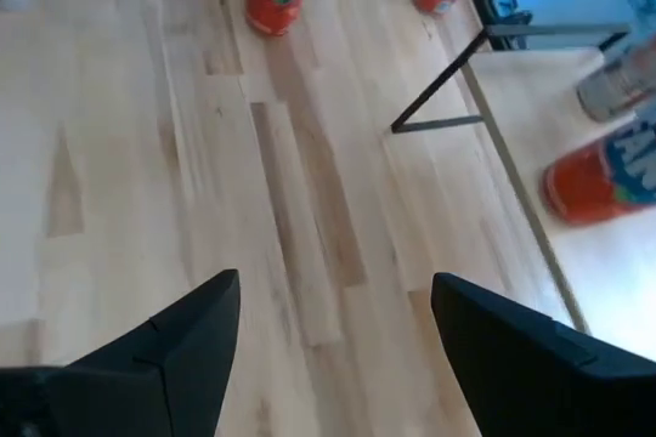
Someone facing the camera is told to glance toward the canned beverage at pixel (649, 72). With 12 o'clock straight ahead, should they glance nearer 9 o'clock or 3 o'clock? 9 o'clock
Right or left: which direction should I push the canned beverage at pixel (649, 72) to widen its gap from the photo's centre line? right
